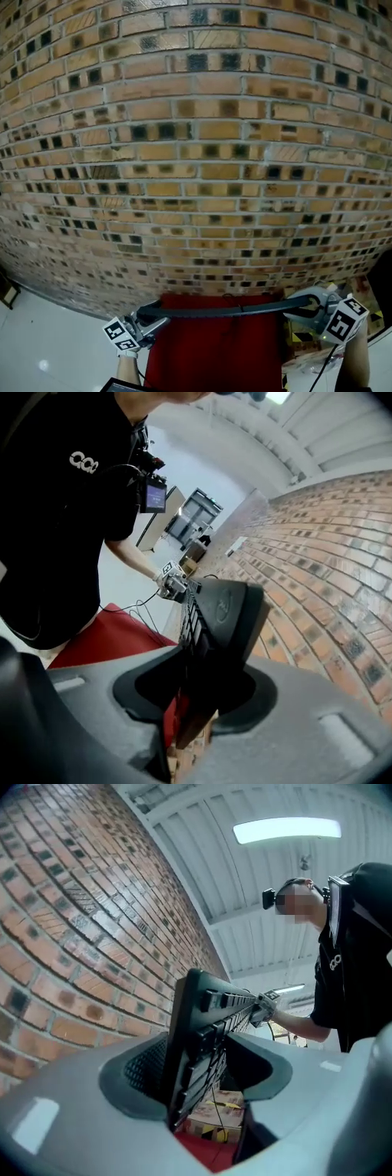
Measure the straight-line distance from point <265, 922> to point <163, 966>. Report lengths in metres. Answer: roughly 1.91 m
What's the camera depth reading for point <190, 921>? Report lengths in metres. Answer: roughly 0.94 m
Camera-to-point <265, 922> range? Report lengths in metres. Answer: roughly 1.62 m
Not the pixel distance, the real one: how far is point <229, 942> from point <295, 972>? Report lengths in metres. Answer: roughly 2.20 m
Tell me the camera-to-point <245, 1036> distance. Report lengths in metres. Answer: roughly 0.10 m
